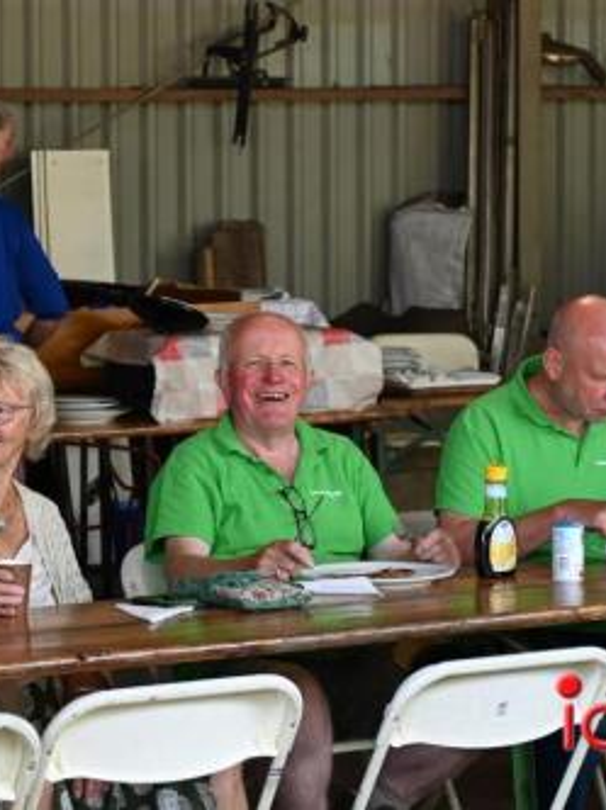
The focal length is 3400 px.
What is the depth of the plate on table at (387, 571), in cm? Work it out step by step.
Edge pixels: (301, 573), (455, 573)
Physical span ≈ 30.8 cm
Span in pixels = 455 − 301 = 154 px
Distance = focal length × physical span / span in pixels = 3400 × 30.8 / 154 = 680.0 cm
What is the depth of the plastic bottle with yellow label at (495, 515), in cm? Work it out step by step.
Edge pixels: (496, 463), (495, 577)
Physical span ≈ 22.9 cm
Span in pixels = √((496 − 495)² + (577 − 463)²) = 114 px
Distance = focal length × physical span / span in pixels = 3400 × 22.9 / 114 = 683.0 cm
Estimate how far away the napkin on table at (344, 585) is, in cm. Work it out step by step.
Edge pixels: (301, 586), (376, 586)
Physical span ≈ 14.4 cm
Span in pixels = 376 − 301 = 75 px
Distance = focal length × physical span / span in pixels = 3400 × 14.4 / 75 = 652.8 cm
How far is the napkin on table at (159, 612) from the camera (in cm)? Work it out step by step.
Edge pixels: (114, 606), (194, 610)
Physical span ≈ 14.4 cm
Span in pixels = √((194 − 114)² + (610 − 606)²) = 80 px
Distance = focal length × physical span / span in pixels = 3400 × 14.4 / 80 = 612.0 cm
